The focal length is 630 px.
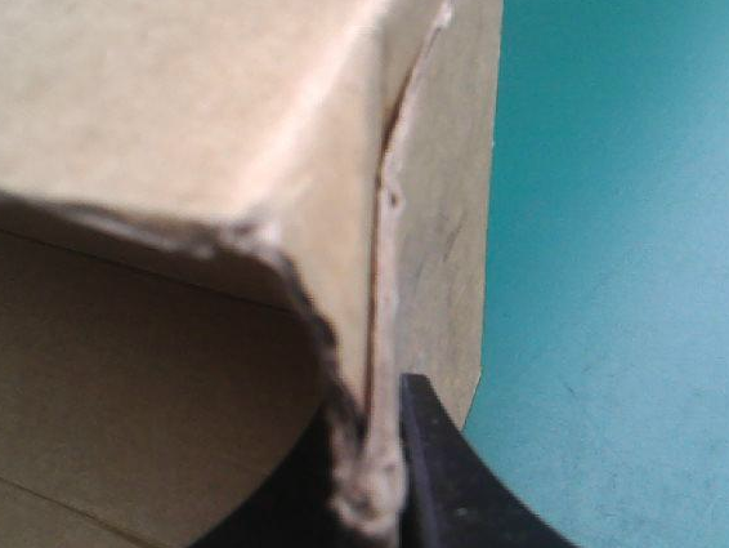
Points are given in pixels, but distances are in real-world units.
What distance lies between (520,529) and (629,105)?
29.3 centimetres

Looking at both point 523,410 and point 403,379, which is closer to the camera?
point 403,379

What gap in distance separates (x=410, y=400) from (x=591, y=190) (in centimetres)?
21.8

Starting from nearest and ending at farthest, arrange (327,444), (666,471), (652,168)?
(327,444) → (666,471) → (652,168)

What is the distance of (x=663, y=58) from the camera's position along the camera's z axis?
12.97 inches

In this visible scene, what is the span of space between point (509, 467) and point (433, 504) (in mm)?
164

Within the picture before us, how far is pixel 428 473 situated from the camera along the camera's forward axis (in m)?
0.085

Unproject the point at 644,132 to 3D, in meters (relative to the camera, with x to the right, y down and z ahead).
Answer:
(0.135, -0.068, 0.305)

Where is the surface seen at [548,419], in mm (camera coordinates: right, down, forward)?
(68, 54, 238)

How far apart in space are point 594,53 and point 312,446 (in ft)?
1.037

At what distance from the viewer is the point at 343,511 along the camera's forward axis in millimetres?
76

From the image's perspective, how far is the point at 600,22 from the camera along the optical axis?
354 millimetres

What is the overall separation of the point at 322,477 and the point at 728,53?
1.106ft

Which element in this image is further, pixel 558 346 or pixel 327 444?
pixel 558 346

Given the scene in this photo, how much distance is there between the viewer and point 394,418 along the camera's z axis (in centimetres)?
10.0

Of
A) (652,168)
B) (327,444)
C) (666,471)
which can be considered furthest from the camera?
(652,168)

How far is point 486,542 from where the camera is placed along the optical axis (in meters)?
0.070

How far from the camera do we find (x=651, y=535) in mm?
210

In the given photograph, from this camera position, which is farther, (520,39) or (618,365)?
(520,39)

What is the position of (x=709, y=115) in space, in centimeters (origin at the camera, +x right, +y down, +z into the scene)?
(16.5, -7.6, 30.3)

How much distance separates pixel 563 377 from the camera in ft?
0.805

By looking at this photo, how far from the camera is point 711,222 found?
27.2 cm

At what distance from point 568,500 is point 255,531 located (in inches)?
7.00
